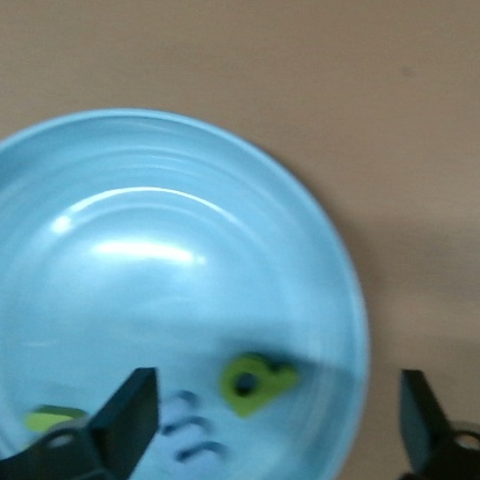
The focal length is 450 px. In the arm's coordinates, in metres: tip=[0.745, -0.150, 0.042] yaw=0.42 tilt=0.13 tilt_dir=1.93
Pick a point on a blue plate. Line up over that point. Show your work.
Blue plate: at (110, 242)
Going straight down, the gripper lands at: (283, 371)
Offset right in the image ≈ -0.079 m
Offset up in the image ≈ 0.058 m
Image right, in the arm's axes = (cos(yaw), sin(yaw)) = (cos(0.42), sin(0.42)) = (0.913, 0.408)
Image up, in the arm's axes = (-sin(yaw), cos(yaw)) = (-0.408, 0.913)
Move = offset right · image right + offset up · image up = -0.079 · (0.913, 0.408) + 0.058 · (-0.408, 0.913) = (-0.096, 0.021) m
Target = tip + move = (0.745, -0.150) + (-0.096, 0.021) = (0.649, -0.129) m
Length of the move = √((-0.096)² + 0.021²) = 0.098 m
Lined up to begin with (within 0.02 m)? 0.098 ≥ 0.02, so no
